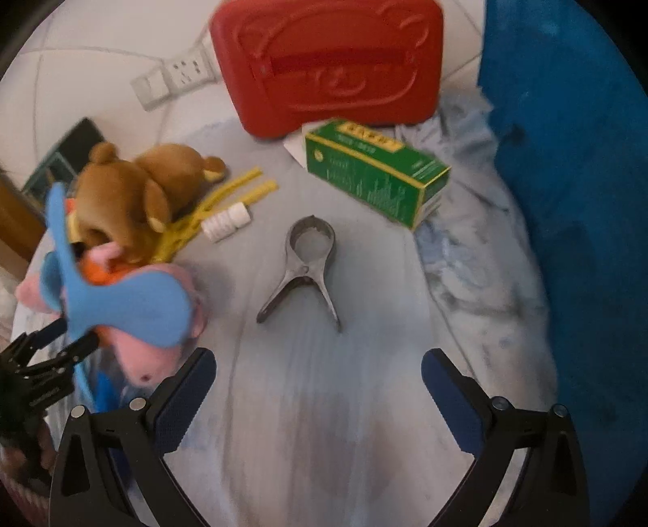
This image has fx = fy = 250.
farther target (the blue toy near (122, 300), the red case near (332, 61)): the red case
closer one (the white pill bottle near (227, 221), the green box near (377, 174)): the green box
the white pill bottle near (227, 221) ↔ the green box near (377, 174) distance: 16 cm
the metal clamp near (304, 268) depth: 22 cm
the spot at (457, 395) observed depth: 7 cm
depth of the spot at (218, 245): 26 cm
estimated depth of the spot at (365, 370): 18 cm
